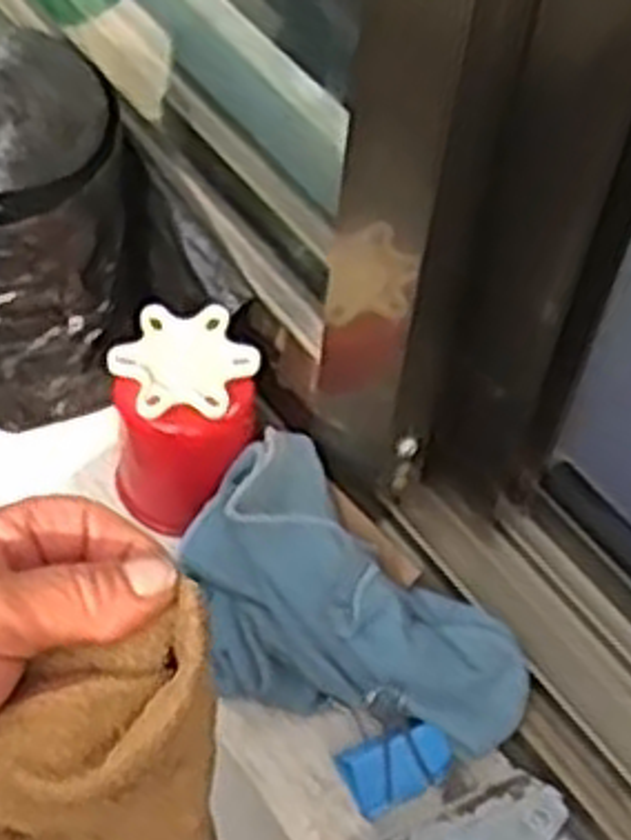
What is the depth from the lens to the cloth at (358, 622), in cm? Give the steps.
Opposite edges: (219, 486), (494, 750)
Actual span across the line of sight ≈ 14.2 cm
Apparent span = √((494 − 219)² + (750 − 486)²) = 381 px
Focal length ≈ 1360 px
Distance from the camera = focal length × actual span ÷ apparent span = 1360 × 14.2 ÷ 381 = 50.7 cm
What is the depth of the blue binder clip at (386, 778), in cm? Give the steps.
Opposite edges: (348, 791), (447, 738)
Actual span across the line of sight ≈ 4.0 cm
Apparent span = √((447 − 348)² + (791 − 738)²) = 112 px
Distance from the camera = focal length × actual span ÷ apparent span = 1360 × 4.0 ÷ 112 = 48.6 cm
